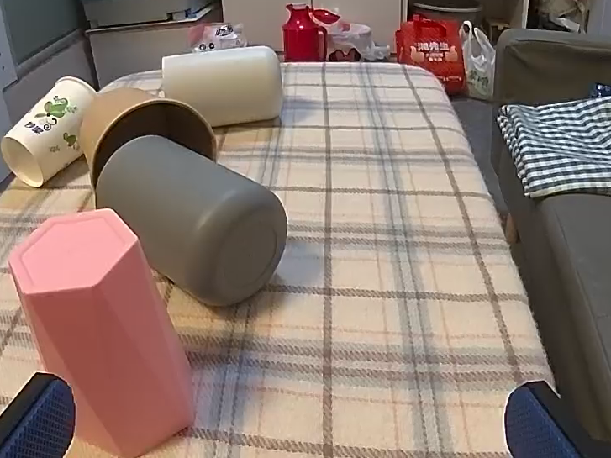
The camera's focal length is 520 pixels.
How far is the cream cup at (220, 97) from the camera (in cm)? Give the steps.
Physical size ≈ 7.0 cm
Edge pixels: (219, 49), (222, 127)
Apparent size = √((222 - 219)² + (127 - 49)²) = 78 px
Depth = focal length × physical size / apparent size = 520 × 7.0 / 78 = 46.7 cm
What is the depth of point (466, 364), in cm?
24.0
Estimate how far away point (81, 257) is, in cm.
17.5
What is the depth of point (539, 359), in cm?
23.8
